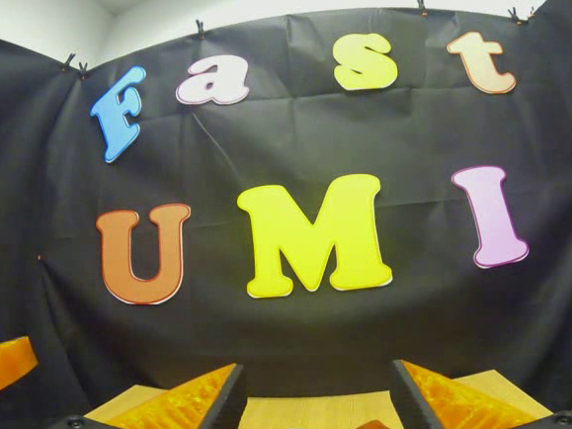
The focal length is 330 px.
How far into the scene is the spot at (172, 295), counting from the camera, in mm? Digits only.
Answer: 769
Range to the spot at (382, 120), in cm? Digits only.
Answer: 81.3
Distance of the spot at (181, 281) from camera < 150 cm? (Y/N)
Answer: Y
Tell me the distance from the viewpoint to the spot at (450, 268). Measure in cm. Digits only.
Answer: 68.9
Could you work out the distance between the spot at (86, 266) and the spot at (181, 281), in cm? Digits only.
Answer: 33.7
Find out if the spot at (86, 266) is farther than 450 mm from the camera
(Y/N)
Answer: Y
